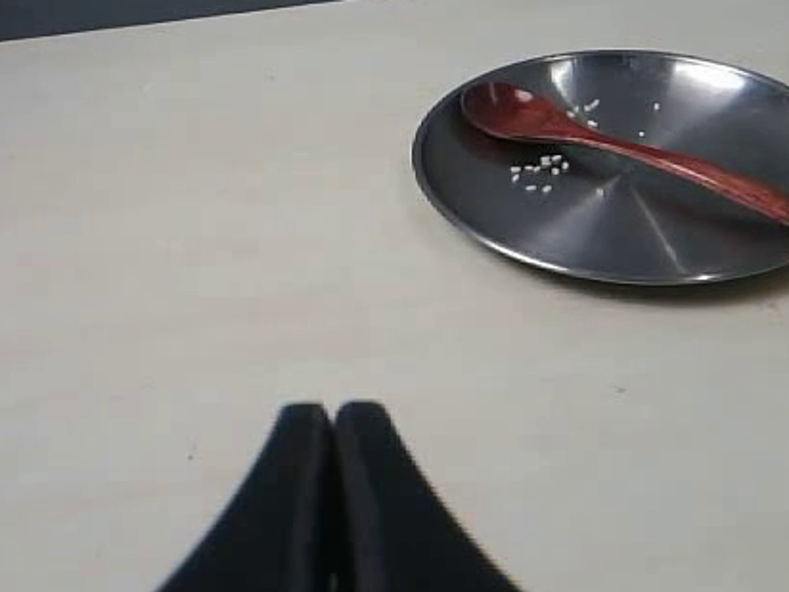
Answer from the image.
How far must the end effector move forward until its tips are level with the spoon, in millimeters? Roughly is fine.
389 millimetres.
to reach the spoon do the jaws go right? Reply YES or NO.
YES.
